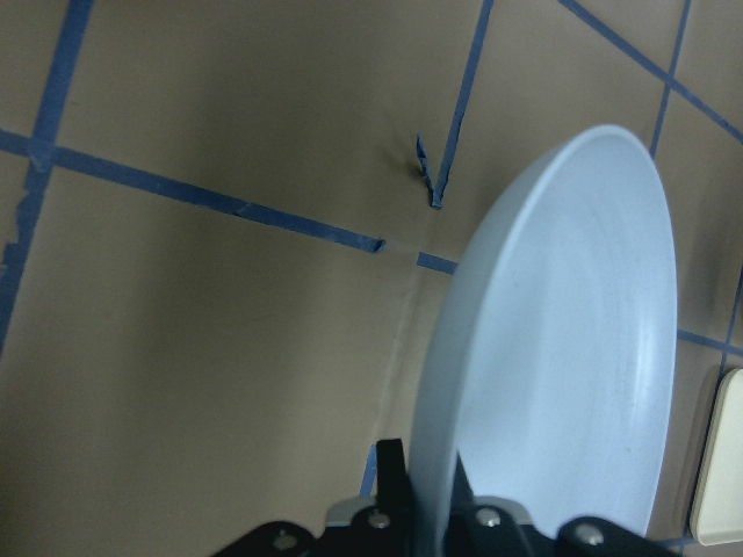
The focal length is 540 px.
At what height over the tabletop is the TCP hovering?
approximately 18.8 cm

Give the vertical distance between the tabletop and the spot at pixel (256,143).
approximately 0.0 cm

